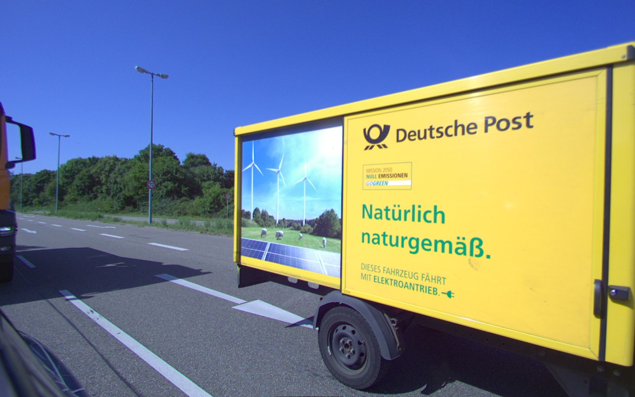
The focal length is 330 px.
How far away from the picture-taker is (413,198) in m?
2.26

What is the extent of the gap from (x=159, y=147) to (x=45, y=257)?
5510 centimetres

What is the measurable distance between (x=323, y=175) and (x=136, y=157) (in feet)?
211

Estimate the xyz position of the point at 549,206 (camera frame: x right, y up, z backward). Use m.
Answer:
(1.25, -0.05, -1.74)

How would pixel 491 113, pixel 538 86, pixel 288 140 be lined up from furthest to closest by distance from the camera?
pixel 288 140 > pixel 491 113 > pixel 538 86

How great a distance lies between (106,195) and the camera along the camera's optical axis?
79397 mm

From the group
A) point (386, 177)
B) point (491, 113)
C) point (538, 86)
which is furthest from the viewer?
point (386, 177)

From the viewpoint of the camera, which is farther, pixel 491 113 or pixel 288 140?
pixel 288 140

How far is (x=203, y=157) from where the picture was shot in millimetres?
70593

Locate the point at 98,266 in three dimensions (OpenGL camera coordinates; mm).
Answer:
(-5277, -1650, -8144)

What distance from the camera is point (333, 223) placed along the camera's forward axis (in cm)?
273

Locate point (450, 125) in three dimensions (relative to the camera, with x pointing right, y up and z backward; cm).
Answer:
(87, 44, -209)

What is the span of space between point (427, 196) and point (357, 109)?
0.83m

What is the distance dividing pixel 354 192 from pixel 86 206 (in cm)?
8938

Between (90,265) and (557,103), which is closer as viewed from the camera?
(557,103)

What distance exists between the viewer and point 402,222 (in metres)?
2.29

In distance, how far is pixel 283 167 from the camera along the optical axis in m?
3.21

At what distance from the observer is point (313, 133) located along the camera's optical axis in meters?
2.92

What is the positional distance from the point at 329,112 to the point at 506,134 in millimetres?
1307

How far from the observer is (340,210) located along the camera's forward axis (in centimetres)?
271

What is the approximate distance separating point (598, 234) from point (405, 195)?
40.2 inches

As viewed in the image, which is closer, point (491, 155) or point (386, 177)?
point (491, 155)

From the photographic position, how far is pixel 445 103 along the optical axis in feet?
6.88
